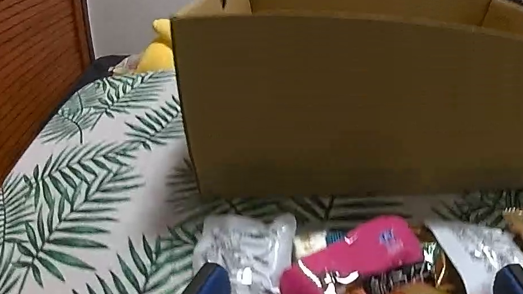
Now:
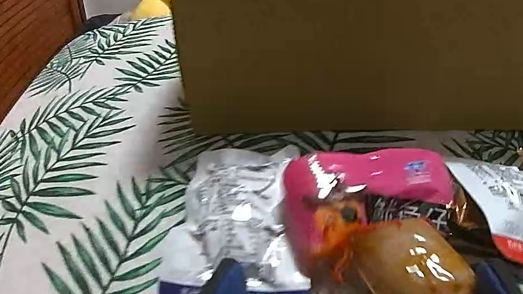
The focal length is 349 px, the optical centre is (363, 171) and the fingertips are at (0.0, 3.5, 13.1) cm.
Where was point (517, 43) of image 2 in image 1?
[501, 111]
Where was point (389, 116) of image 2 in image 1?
[383, 178]
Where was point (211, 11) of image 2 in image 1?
[214, 89]
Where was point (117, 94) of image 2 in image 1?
[127, 150]
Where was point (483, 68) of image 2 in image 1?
[469, 135]
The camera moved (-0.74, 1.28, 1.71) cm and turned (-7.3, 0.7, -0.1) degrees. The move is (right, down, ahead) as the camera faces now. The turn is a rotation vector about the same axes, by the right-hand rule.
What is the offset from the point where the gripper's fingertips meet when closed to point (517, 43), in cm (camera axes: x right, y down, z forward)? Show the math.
Match in image 1: (501, 111)
Lens distortion: too large to triangulate
Depth ≈ 18.8 cm
Right of the camera ≈ 9.4 cm
Down from the camera ≈ -7.8 cm
From the fingertips = (right, down, depth) - fingertips = (9.4, -7.8, 18.8) - (0.0, 3.5, 13.1) = (9.4, -11.3, 5.7) cm
If I closed now, would that point be between the fingertips? no
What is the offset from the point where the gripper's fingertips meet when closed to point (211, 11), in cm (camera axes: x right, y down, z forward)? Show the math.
Match in image 1: (214, 89)
Lens distortion: too large to triangulate
Depth ≈ 14.6 cm
Right of the camera ≈ -7.5 cm
Down from the camera ≈ -7.9 cm
From the fingertips = (right, down, depth) - fingertips = (-7.5, -7.9, 14.6) - (0.0, 3.5, 13.1) = (-7.5, -11.4, 1.5) cm
If I closed now, would that point be between the fingertips? no
